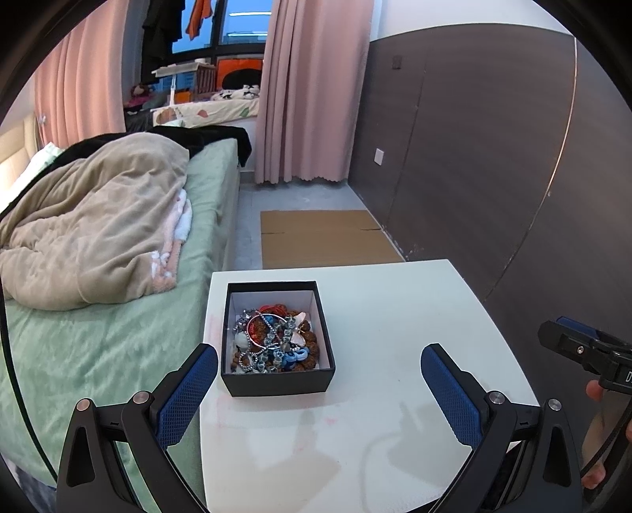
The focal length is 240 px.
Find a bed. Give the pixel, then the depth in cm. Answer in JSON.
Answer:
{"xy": [119, 336], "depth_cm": 24.7}

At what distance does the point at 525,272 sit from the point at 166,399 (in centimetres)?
79.8

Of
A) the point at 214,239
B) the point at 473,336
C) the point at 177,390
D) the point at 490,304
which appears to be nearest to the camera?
the point at 177,390

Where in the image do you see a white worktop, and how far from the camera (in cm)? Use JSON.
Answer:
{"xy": [395, 336], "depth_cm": 31.0}

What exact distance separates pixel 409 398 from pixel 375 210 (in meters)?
1.335

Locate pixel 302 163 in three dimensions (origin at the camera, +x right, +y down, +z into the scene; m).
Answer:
(-0.108, -0.776, 1.578)

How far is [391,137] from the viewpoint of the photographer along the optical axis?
1.143 meters

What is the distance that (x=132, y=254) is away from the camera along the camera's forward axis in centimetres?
30.2

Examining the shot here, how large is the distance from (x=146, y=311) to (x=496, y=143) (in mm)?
984

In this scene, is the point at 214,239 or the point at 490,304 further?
the point at 490,304

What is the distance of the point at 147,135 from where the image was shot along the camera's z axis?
0.488 meters

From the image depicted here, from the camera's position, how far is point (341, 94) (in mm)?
1247

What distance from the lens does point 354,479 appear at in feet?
0.562

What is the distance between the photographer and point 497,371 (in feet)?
0.866

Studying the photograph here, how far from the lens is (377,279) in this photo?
38.7cm

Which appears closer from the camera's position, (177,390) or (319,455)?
(177,390)

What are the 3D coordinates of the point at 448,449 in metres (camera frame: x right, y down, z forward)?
(0.146, 0.197, 0.191)

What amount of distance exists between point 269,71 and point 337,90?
449 mm

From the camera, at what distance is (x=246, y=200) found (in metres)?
1.480

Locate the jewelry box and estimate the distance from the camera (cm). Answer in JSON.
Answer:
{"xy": [277, 379], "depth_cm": 20.4}
